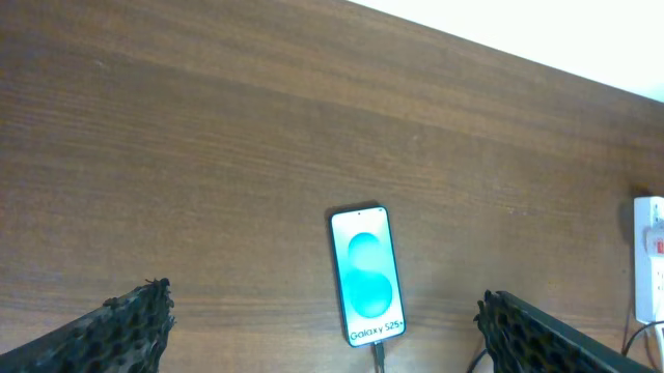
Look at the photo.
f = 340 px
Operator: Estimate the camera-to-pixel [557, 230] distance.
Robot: 0.514 m
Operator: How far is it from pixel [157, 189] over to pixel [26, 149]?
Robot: 0.122 m
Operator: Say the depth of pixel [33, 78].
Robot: 0.333 m
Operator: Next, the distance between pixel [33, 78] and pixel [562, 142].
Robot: 0.702 m
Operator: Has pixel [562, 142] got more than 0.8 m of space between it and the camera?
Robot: no
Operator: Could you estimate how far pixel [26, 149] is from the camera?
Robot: 0.324 m
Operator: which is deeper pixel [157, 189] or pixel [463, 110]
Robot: pixel [463, 110]
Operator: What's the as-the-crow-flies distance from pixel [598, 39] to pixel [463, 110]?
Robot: 0.221 m
